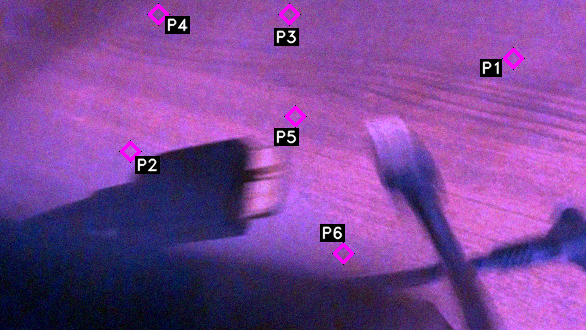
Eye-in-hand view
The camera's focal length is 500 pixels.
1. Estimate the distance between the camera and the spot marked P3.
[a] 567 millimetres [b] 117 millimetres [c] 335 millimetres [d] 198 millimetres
[a] 567 millimetres
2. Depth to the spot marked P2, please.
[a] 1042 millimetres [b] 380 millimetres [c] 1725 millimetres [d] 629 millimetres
[d] 629 millimetres
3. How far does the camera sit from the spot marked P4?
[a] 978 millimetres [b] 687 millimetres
[b] 687 millimetres
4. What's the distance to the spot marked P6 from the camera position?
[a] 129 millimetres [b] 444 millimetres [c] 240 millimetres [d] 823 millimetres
[b] 444 millimetres
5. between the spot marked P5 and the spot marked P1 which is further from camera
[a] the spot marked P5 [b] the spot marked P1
[a] the spot marked P5
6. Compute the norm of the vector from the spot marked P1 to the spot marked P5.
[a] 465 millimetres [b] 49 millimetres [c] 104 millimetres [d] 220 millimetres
[d] 220 millimetres
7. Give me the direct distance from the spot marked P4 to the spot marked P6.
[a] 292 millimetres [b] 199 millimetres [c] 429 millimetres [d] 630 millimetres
[c] 429 millimetres
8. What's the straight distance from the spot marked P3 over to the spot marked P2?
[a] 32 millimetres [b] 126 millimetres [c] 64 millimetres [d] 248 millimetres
[d] 248 millimetres
